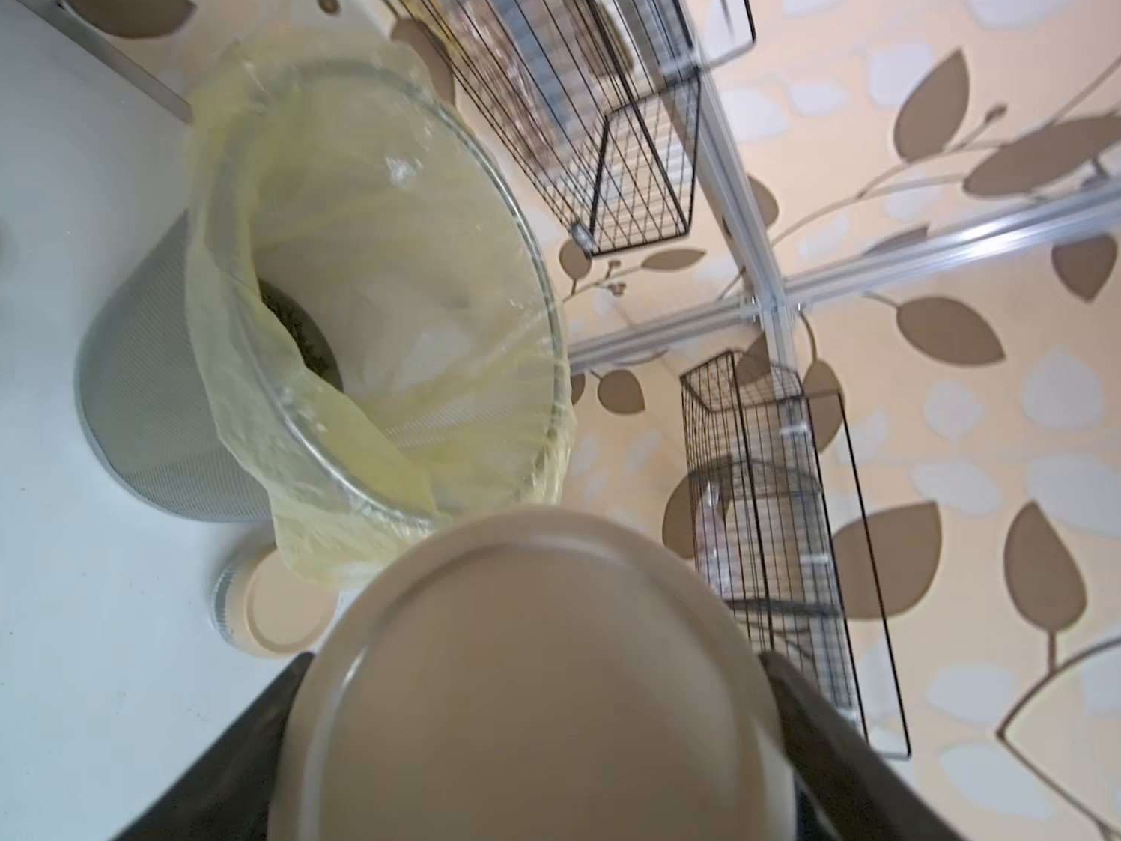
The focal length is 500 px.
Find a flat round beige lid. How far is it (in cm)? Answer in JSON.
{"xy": [538, 649], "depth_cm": 7.9}
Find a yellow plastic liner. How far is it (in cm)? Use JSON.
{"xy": [230, 353], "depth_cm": 20.2}
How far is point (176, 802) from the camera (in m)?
0.061
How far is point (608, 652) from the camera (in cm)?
7.9
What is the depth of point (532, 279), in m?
0.415
